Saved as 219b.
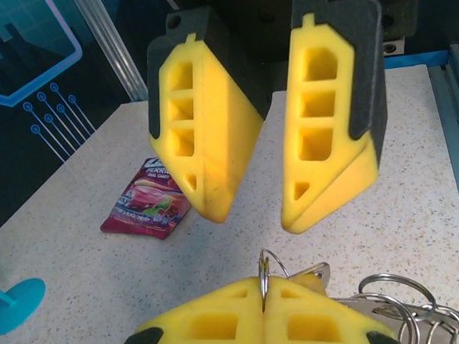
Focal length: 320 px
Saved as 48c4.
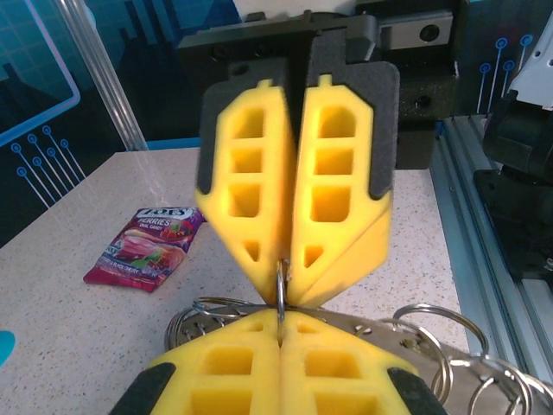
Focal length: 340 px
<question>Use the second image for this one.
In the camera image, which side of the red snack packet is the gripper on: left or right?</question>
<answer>right</answer>
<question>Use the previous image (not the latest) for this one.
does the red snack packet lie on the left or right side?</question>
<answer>left</answer>
